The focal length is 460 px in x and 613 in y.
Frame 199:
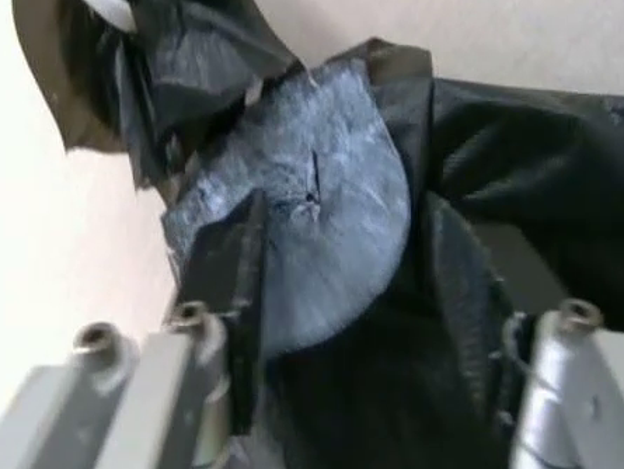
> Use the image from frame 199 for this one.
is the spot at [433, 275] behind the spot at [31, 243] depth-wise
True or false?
False
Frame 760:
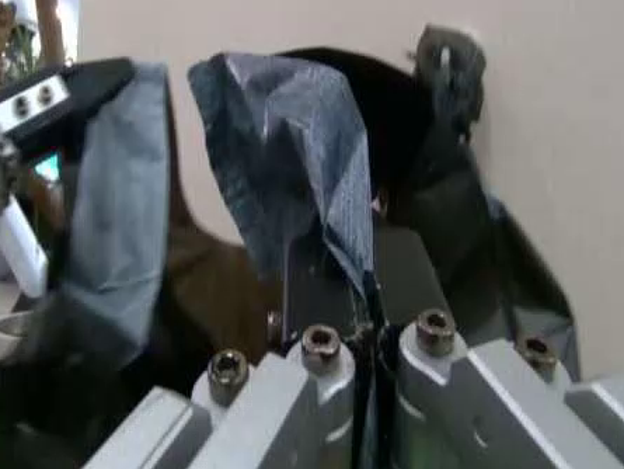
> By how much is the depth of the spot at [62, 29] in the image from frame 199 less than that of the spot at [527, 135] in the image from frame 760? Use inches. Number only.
11
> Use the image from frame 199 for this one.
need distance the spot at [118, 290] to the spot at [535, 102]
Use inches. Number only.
7
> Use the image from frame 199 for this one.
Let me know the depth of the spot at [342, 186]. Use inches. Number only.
5
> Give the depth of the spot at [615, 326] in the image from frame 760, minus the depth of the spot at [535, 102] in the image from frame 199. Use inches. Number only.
10
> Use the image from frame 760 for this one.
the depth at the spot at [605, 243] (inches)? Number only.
15
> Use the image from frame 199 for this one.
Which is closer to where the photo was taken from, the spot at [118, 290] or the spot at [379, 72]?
spot at [379, 72]
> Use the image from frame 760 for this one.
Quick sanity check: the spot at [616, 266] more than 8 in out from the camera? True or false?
True
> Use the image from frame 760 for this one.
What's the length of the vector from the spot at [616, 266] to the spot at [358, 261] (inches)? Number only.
14
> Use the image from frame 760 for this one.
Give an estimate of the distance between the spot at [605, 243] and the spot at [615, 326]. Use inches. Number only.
2
